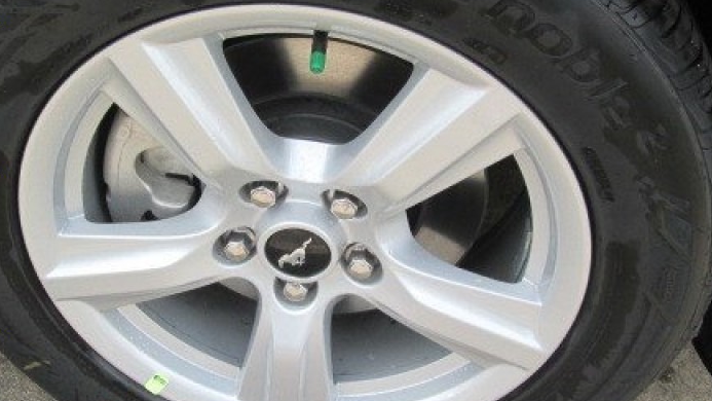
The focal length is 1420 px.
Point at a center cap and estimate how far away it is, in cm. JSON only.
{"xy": [298, 253], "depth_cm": 119.6}
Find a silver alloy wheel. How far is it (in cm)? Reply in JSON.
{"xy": [289, 337], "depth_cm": 123.4}
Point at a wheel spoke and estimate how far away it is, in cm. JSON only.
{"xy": [429, 139], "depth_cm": 109.9}
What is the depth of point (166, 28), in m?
1.06
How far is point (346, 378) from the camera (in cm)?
129.5
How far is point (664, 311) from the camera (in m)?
1.13
